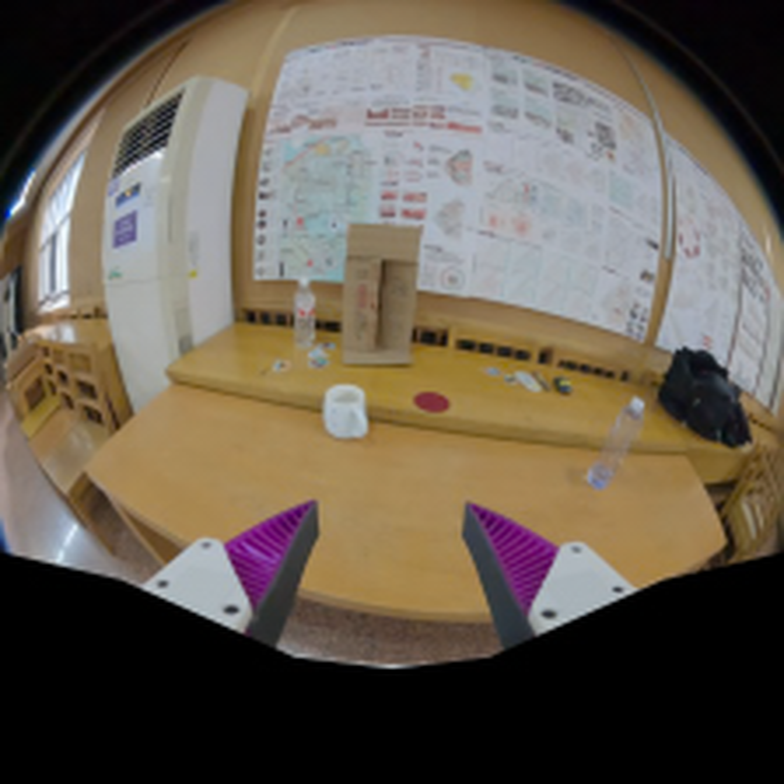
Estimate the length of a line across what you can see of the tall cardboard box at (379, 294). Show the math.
True size ≈ 21.4 cm
Opposite edges: (344, 294), (414, 294)
Size in pixels = 414 - 344 = 70 px
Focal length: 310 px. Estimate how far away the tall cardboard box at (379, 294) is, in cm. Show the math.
Distance = focal length × true size / size in pixels = 310 × 21.4 / 70 = 94.8 cm
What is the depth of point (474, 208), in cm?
87.7
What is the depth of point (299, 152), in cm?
83.2
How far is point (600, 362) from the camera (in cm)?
106.1
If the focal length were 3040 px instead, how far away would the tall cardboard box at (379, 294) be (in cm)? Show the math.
Distance = focal length × true size / size in pixels = 3040 × 21.4 / 70 = 929.4 cm
